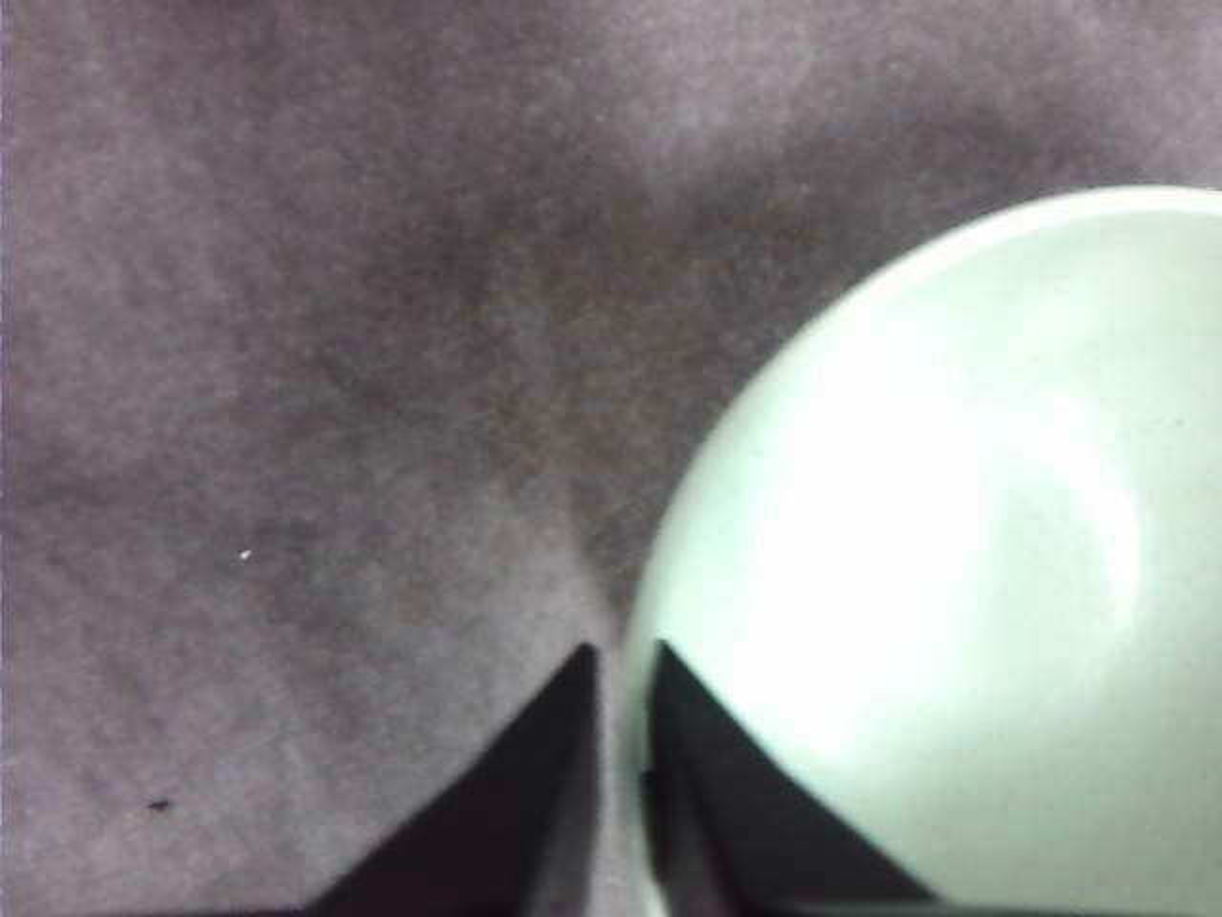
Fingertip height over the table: 37 mm
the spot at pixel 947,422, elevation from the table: 16 mm
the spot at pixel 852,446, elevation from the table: 17 mm
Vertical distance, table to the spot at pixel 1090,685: 15 mm
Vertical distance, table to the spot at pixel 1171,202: 51 mm
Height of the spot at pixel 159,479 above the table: 0 mm
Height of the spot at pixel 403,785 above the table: 0 mm
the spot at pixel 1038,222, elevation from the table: 51 mm
